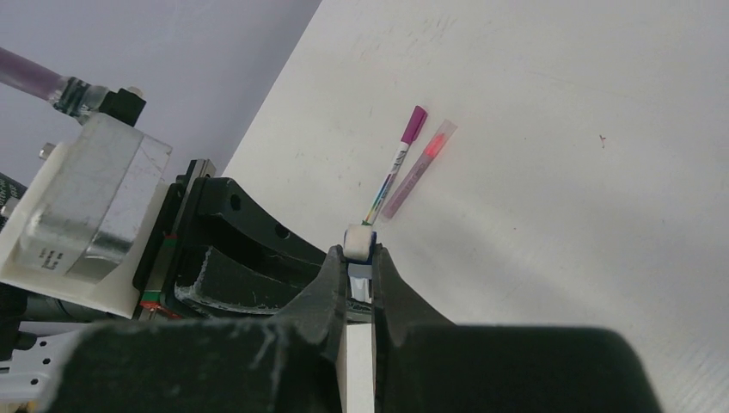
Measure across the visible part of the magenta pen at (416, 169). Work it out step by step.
Real size ≈ 11.2 cm
Edge pixels: (384, 215), (451, 122)
Size in pixels = sqrt((451 - 384)^2 + (215 - 122)^2) = 115 px
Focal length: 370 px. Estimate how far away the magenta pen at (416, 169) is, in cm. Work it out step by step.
Distance = focal length * real size / size in pixels = 370 * 11.2 / 115 = 36.0 cm
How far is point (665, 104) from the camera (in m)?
0.26
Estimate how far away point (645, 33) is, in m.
0.28
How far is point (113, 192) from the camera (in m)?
0.11
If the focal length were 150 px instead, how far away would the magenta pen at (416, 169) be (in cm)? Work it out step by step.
Distance = focal length * real size / size in pixels = 150 * 11.2 / 115 = 14.6 cm
